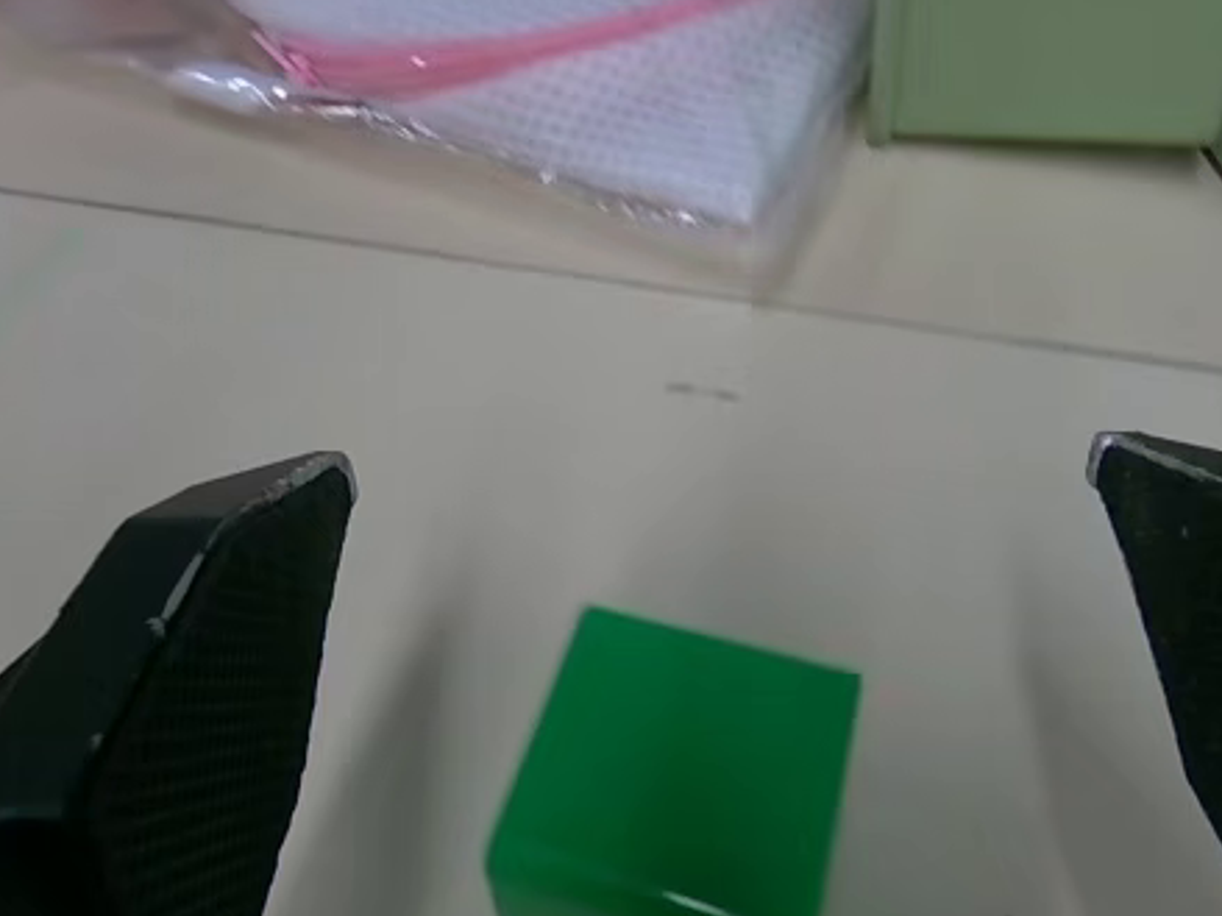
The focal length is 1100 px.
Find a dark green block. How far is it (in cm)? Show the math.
Location: (675, 819)
Edge pixels: (514, 783), (829, 867)
Apparent span = sqrt((829 - 514)^2 + (867 - 783)^2) = 326 px
Actual span: about 2.8 cm
Distance = focal length * actual span / apparent span = 1100 * 2.8 / 326 = 9.4 cm
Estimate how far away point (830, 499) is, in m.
0.159
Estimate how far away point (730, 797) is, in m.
0.097
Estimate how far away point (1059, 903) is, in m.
0.114
